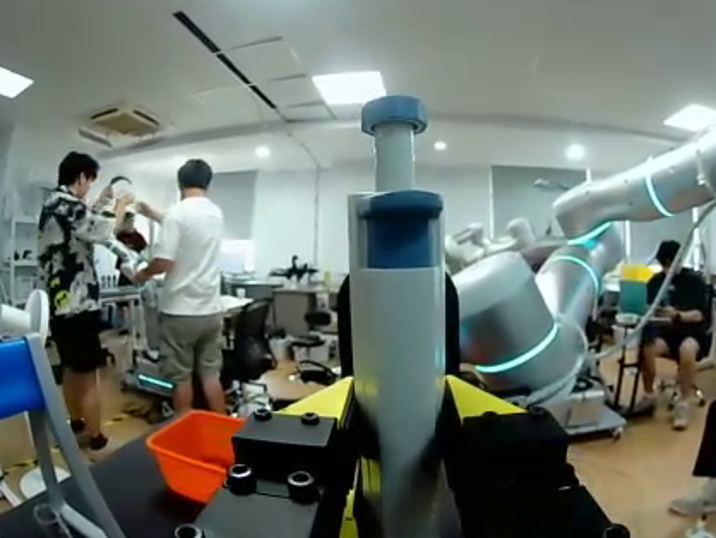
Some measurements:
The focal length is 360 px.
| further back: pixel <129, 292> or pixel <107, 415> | pixel <129, 292> |
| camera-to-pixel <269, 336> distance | 4.1 metres |
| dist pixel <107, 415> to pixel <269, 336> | 2.2 metres |
